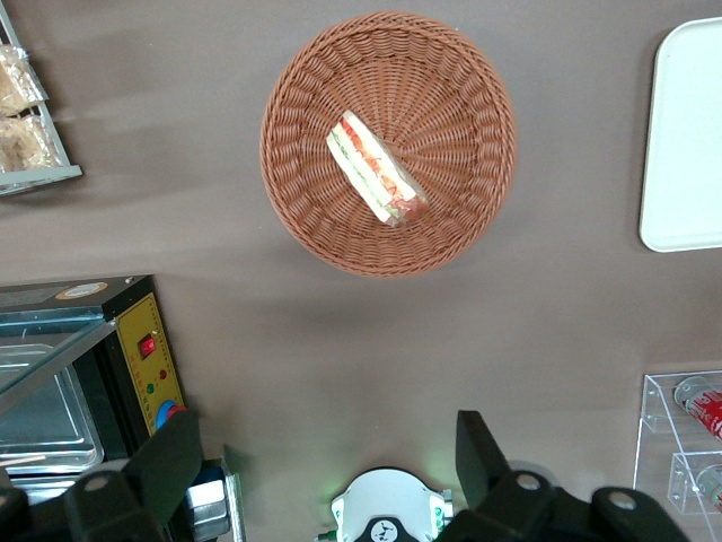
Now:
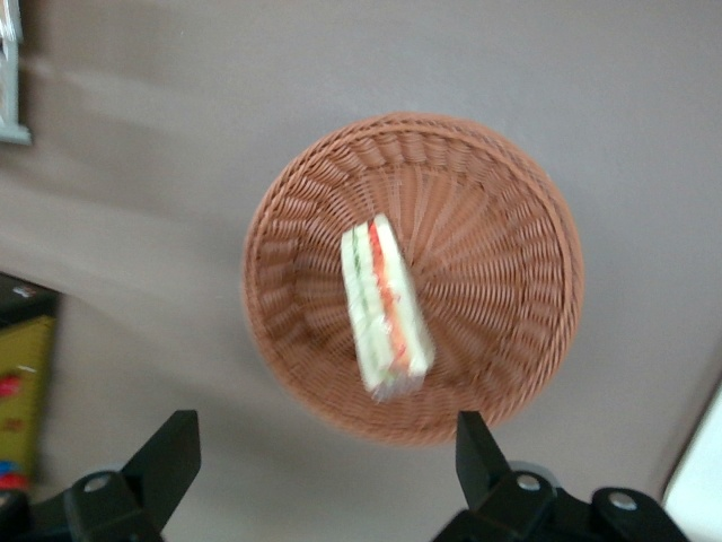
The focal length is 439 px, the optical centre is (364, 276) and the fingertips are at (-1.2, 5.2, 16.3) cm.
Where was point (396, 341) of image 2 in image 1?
[389, 185]
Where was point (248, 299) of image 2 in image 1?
[281, 213]
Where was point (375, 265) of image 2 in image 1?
[355, 146]
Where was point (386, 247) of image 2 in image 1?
[358, 130]
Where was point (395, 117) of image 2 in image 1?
[325, 34]
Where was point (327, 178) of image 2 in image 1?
[298, 102]
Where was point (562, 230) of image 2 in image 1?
[477, 63]
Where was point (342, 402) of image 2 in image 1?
[377, 260]
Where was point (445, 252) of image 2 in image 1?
[403, 119]
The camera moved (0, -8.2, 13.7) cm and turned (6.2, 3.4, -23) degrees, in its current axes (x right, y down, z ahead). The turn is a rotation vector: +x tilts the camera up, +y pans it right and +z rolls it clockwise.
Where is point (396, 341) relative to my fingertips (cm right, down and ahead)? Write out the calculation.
Same point in image 1: (389, 185)
Lens distortion: small
Without the rotation = (389, 185) rotated by (-6.2, -3.4, 23) degrees = (387, 244)
Shift in y = 244 - 341 = -97 px
Pixels from centre = 244 - 276 = -32 px
Depth = (focal length * move down - pixels from centre * move ahead) / shift = (439 * (-8.2) - (-32) * 13.7) / (-97) = (-3599.8 - (-438.4)) / (-97) = -3161.4 / (-97) = 32.6 cm
Right of the camera = (x - centre x) * depth / focal length = (396 - 364) * 32.6 / 439 = 2.4 cm
Down from the camera = (y - centre y) * depth / focal length = (341 - 276) * 32.6 / 439 = 4.8 cm
Offset = (right, down, depth) - fingertips = (2.4, 4.8, 32.6) - (-1.2, 5.2, 16.3) = (3.6, -0.4, 16.3) cm
Is that point where the fingertips would close? no
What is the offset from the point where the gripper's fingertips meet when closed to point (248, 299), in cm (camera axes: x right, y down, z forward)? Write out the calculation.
Same point in image 1: (281, 213)
Lens distortion: small
Without the rotation = (281, 213) rotated by (-6.2, -3.4, 23) degrees = (278, 227)
Shift in y = 227 - 299 = -72 px
Pixels from centre = 227 - 276 = -49 px
Depth = (focal length * move down - pixels from centre * move ahead) / shift = (439 * (-8.2) - (-49) * 13.7) / (-72) = (-3599.8 - (-671.3)) / (-72) = -2928.5 / (-72) = 40.7 cm
Right of the camera = (x - centre x) * depth / focal length = (248 - 364) * 40.7 / 439 = -10.8 cm
Down from the camera = (y - centre y) * depth / focal length = (299 - 276) * 40.7 / 439 = 2.1 cm
Offset = (right, down, depth) - fingertips = (-10.8, 2.1, 40.7) - (-1.2, 5.2, 16.3) = (-9.6, -3.1, 24.4) cm
Is that point where the fingertips would close? no
